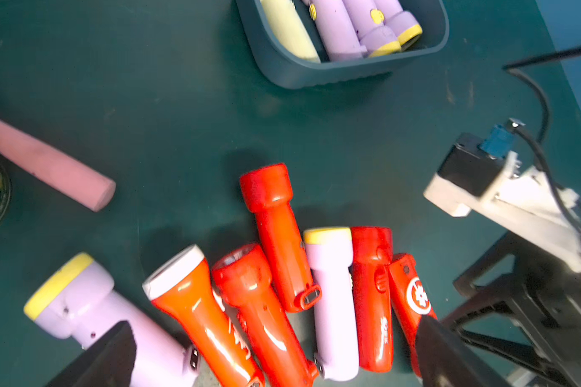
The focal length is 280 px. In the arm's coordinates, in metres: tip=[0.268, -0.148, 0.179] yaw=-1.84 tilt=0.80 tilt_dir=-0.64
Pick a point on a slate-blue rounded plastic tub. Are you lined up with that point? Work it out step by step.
Slate-blue rounded plastic tub: pixel (337, 72)
Going straight down, the gripper lands at: (213, 273)
Gap right in the image ≈ 0.111 m
Gap up in the image ≈ 0.175 m
Image right, in the arm's axes = (cos(yaw), sin(yaw)) = (cos(-1.84), sin(-1.84)) = (-0.266, -0.964)
Image up, in the arm's axes = (-sin(yaw), cos(yaw)) = (0.964, -0.266)
Move = gap right × image right + gap up × image up = 0.111 × (-0.266, -0.964) + 0.175 × (0.964, -0.266) = (0.139, -0.154) m
New position = tip + move = (0.268, -0.148) + (0.139, -0.154) = (0.407, -0.302) m
Distance to move = √(0.139² + (-0.154)²) = 0.207 m
Lined up (within 0.02 m)? 0.207 ≥ 0.02, so no
